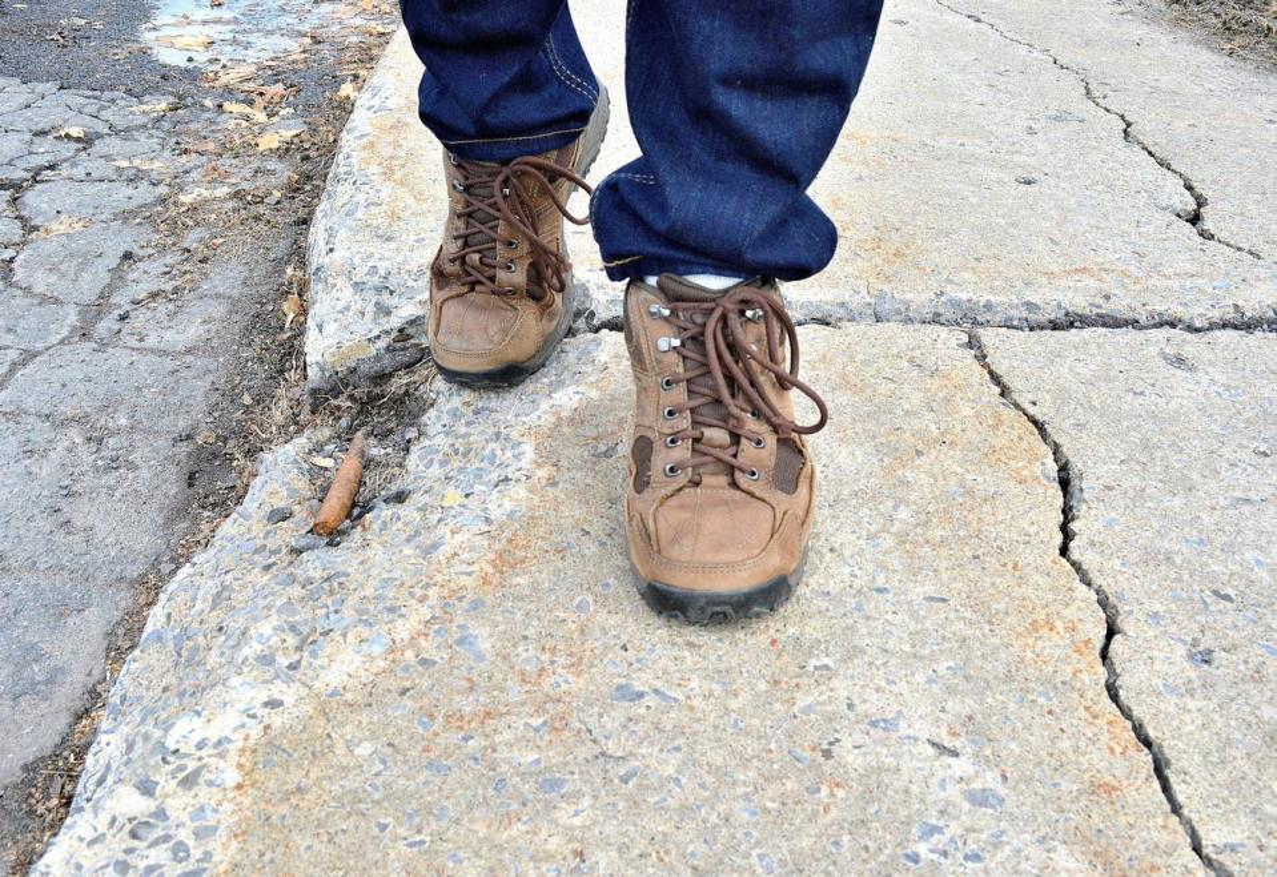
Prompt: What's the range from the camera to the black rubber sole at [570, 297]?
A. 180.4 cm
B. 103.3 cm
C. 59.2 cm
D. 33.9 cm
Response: B

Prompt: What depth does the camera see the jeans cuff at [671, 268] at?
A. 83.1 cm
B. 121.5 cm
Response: A

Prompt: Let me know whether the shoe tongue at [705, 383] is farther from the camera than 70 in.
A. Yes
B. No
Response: B

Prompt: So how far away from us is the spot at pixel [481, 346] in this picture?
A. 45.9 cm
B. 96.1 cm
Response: B

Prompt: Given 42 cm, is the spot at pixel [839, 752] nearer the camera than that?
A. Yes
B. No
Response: B

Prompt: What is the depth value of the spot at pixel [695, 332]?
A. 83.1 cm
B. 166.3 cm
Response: A

